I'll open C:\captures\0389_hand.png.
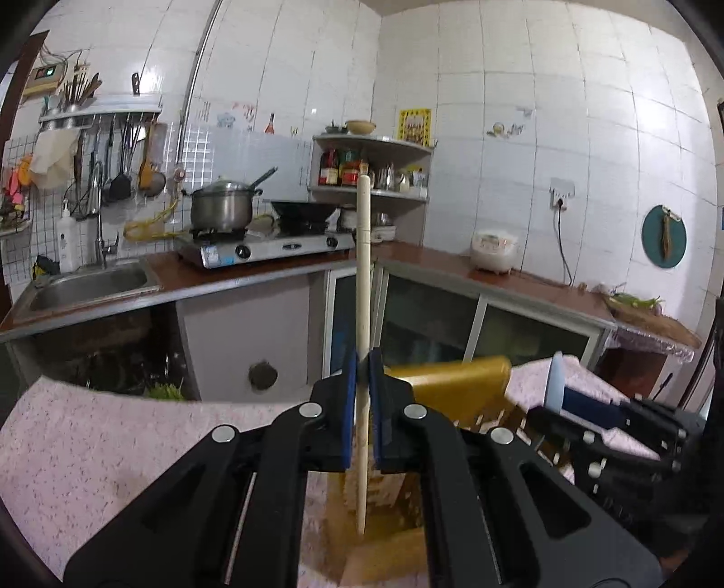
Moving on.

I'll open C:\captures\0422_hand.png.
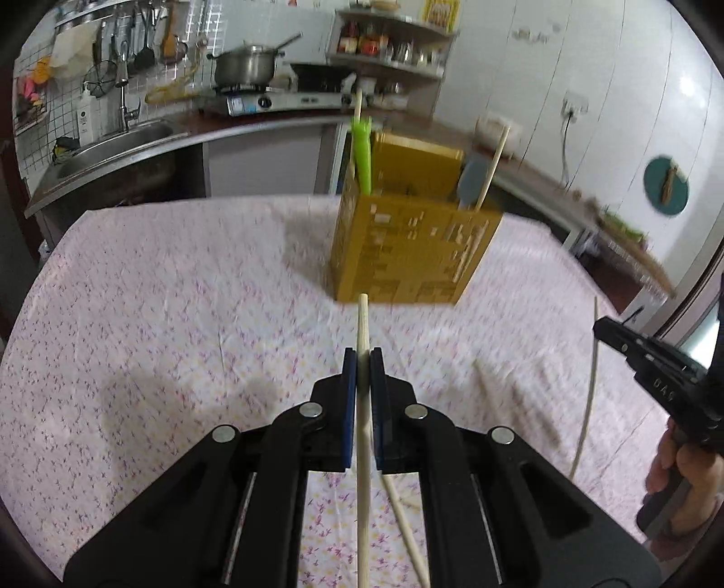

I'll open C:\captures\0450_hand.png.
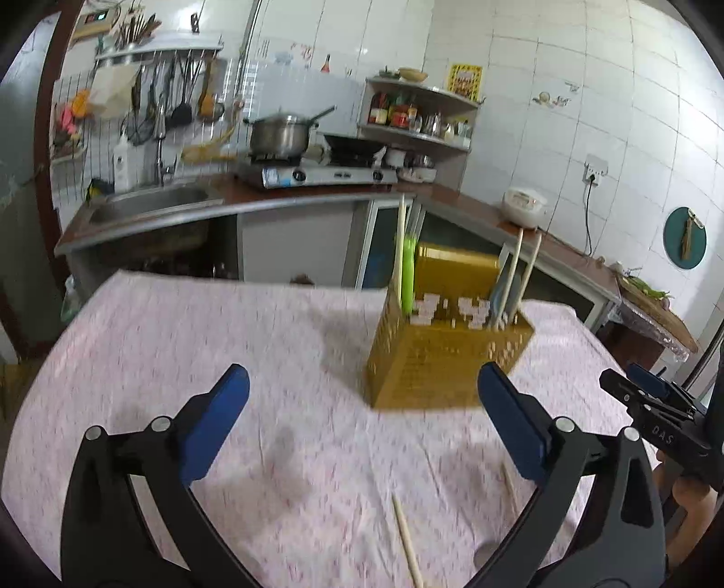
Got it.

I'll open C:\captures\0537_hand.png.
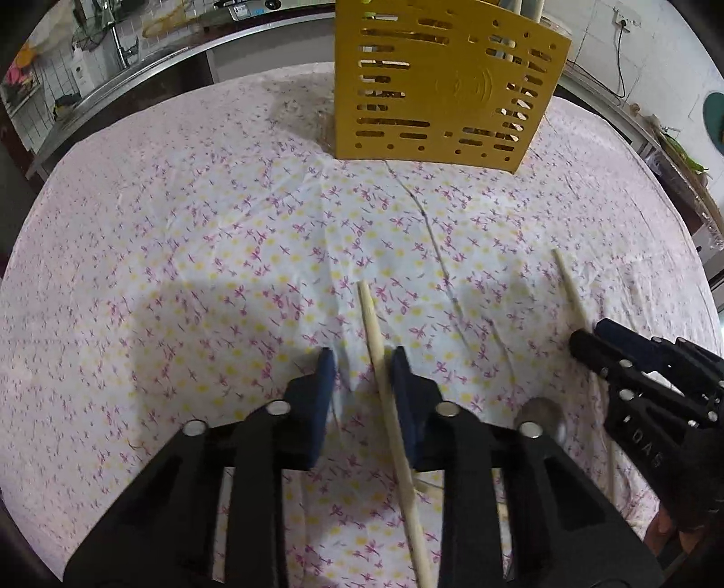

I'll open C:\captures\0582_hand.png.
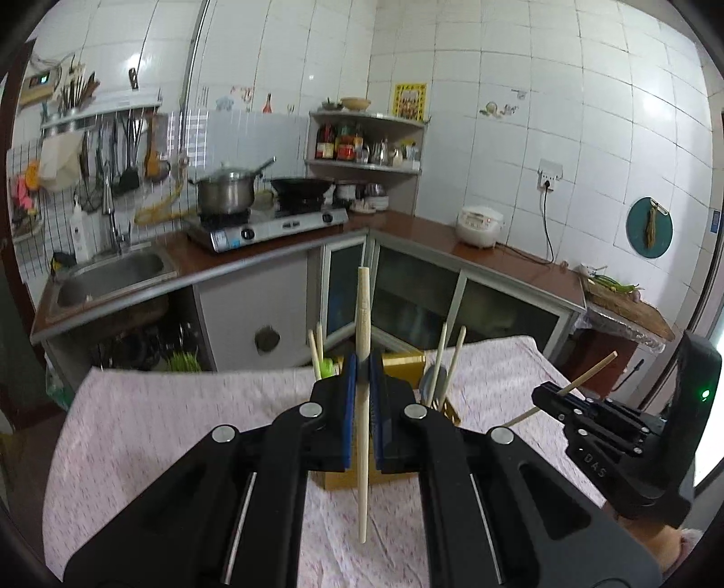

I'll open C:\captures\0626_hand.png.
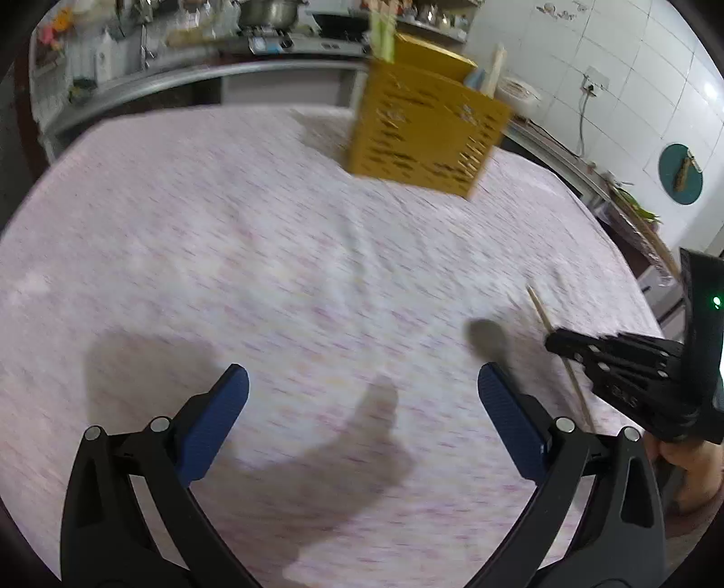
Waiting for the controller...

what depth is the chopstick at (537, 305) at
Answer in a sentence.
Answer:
The range from the camera to the chopstick at (537, 305) is 0.23m.
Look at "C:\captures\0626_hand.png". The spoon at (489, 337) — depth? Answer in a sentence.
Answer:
The distance between the lens and the spoon at (489, 337) is 0.19m.
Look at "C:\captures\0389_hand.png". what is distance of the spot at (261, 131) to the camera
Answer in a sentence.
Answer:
In camera coordinates, the spot at (261, 131) has a depth of 1.24m.
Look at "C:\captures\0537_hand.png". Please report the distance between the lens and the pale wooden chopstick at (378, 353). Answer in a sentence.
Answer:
The depth at the pale wooden chopstick at (378, 353) is 0.12m.
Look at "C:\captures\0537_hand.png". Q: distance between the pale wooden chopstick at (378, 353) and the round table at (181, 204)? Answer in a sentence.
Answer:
The round table at (181, 204) lies at a distance from the pale wooden chopstick at (378, 353) of about 0.16m.
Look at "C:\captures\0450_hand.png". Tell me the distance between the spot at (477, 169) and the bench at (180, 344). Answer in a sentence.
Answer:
The distance separating the spot at (477, 169) and the bench at (180, 344) is roughly 1.85m.
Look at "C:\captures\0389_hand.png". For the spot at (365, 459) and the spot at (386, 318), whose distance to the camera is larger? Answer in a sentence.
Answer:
Between the spot at (365, 459) and the spot at (386, 318), the one lying at greater depth is the spot at (386, 318).
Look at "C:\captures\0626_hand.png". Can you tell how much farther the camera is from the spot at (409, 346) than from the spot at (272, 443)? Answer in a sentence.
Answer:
The depth gap between the spot at (272, 443) and the farther spot at (409, 346) is 0.05m.
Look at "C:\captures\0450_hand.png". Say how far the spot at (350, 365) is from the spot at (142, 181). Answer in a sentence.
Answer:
distance from the spot at (350, 365) to the spot at (142, 181) is roughly 1.24m
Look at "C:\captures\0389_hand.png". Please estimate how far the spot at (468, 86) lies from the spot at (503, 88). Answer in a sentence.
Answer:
The spot at (503, 88) lies at a distance from the spot at (468, 86) of about 0.24m.
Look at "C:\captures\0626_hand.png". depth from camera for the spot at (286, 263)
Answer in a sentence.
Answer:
In camera coordinates, the spot at (286, 263) has a depth of 0.19m.
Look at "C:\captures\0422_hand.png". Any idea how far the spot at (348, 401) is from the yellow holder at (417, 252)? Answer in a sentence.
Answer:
Going straight from the spot at (348, 401) to the yellow holder at (417, 252) covers 0.20m.
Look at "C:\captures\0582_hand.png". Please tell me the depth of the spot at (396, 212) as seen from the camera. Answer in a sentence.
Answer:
The distance from the camera to the spot at (396, 212) is 1.90m.
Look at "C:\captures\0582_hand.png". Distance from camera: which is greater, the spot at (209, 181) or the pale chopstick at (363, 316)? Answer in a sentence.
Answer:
Of the spot at (209, 181) and the pale chopstick at (363, 316), the more distant from the viewpoint is the spot at (209, 181).
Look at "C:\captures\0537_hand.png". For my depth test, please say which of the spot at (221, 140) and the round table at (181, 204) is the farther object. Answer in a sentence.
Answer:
Given the spot at (221, 140) and the round table at (181, 204), the farther one from the lens is the spot at (221, 140).
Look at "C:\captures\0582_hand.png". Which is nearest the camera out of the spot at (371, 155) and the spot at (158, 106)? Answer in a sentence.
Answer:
Of the two, the spot at (371, 155) and the spot at (158, 106), the one nearest the camera is the spot at (158, 106).
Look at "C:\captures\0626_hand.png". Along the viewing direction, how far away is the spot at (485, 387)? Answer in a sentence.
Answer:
The range from the camera to the spot at (485, 387) is 0.10m.
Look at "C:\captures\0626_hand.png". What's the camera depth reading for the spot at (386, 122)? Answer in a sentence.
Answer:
From the lens, the spot at (386, 122) is about 0.24m away.
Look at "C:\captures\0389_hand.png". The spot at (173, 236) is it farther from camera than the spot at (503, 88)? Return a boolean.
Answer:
False
